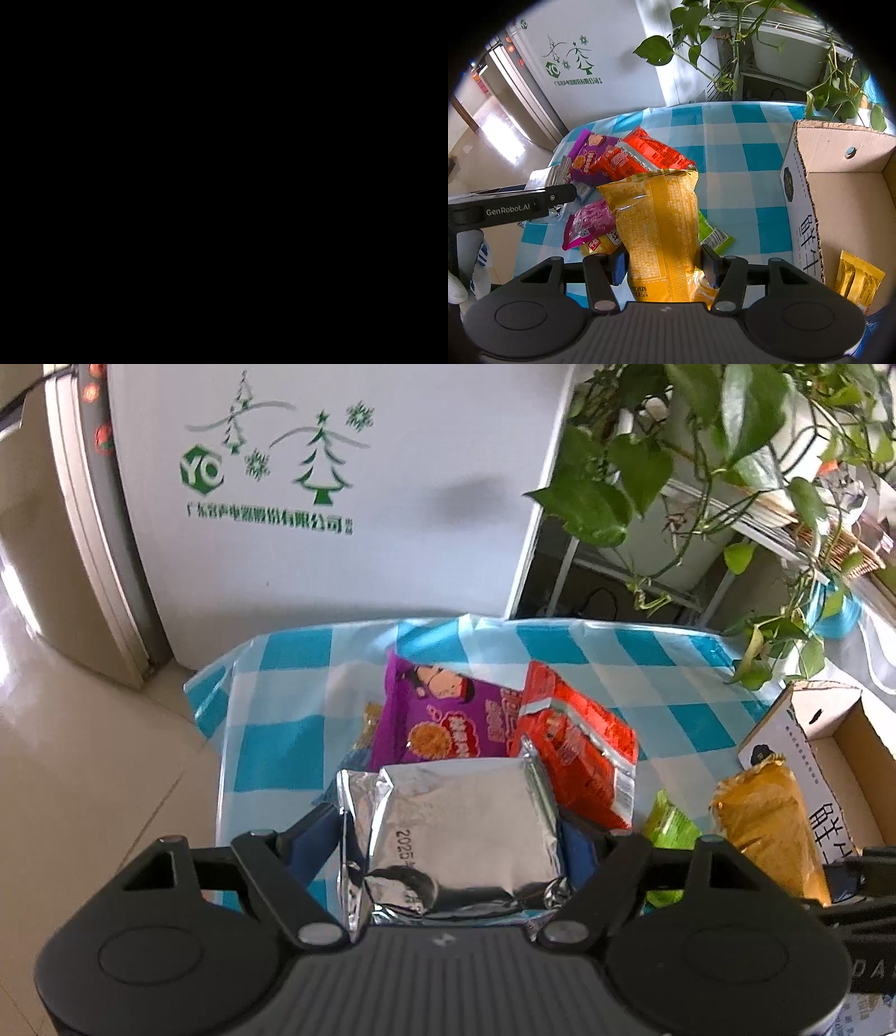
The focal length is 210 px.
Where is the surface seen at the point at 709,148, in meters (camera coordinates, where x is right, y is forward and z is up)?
(0.065, 0.295, 0.063)

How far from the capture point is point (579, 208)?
0.901 ft

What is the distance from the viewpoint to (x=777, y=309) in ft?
0.159

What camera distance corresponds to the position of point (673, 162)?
24.7cm

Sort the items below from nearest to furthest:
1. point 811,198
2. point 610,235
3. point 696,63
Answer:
point 811,198
point 610,235
point 696,63

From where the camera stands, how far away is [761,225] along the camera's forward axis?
21.0 cm

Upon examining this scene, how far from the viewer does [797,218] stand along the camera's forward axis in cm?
17.6

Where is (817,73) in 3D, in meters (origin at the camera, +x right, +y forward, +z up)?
(0.389, 0.361, 0.300)

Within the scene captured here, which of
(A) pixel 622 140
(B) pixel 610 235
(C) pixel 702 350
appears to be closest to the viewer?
(C) pixel 702 350

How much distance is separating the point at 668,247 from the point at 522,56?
0.723 m

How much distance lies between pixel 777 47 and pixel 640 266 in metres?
0.321

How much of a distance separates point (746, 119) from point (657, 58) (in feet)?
0.588

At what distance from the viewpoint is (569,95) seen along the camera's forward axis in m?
0.509

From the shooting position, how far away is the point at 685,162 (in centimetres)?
25.6

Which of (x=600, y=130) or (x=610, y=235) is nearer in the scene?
(x=610, y=235)

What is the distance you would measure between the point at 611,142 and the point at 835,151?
29.4cm

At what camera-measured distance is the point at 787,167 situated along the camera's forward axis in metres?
0.206

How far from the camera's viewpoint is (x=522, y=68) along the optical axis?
49.8cm

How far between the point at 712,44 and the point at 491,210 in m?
0.551

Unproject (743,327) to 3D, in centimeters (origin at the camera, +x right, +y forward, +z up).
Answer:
(2.1, 4.5, -3.7)

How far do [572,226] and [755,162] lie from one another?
0.246 m

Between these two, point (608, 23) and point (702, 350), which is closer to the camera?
point (702, 350)

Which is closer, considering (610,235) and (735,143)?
(610,235)
